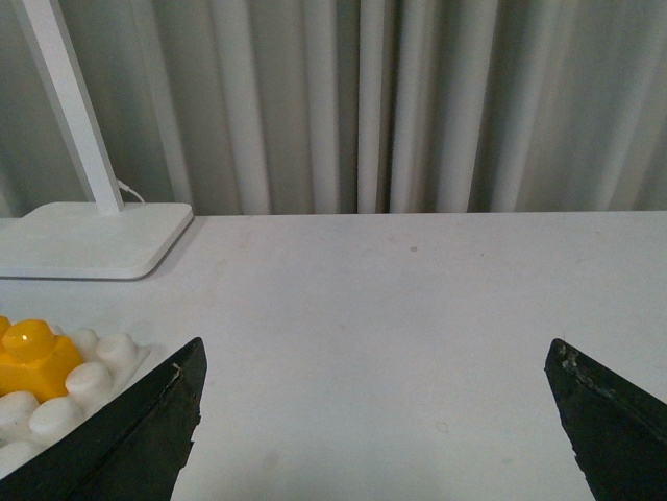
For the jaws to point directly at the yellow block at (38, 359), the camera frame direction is down.
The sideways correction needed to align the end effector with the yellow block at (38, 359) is 0.208 meters to the left.
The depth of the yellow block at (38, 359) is 0.277 meters.
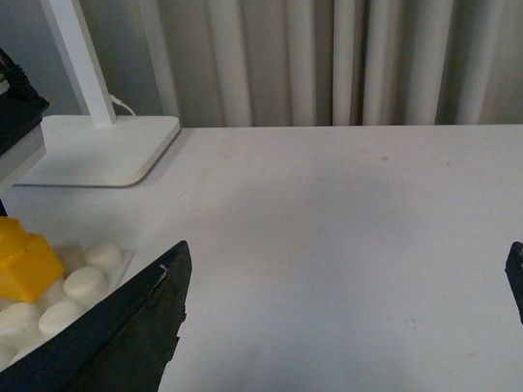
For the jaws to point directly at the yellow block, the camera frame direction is down.
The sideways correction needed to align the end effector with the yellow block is 0.208 meters to the left.
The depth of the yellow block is 0.273 meters.
